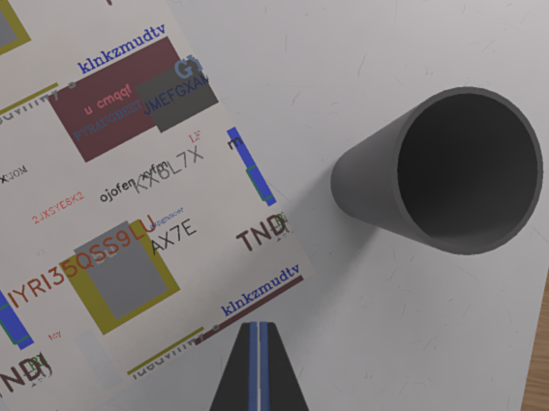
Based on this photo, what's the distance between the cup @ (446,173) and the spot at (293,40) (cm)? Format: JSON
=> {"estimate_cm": 13.2}
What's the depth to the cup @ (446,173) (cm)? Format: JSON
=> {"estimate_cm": 25.4}
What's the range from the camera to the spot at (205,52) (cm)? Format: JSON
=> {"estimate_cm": 27.5}
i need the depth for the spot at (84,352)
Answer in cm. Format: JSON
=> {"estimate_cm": 26.0}
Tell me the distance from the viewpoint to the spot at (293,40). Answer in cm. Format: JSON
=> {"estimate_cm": 28.7}
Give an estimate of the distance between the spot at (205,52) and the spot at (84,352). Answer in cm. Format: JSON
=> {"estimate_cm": 20.7}
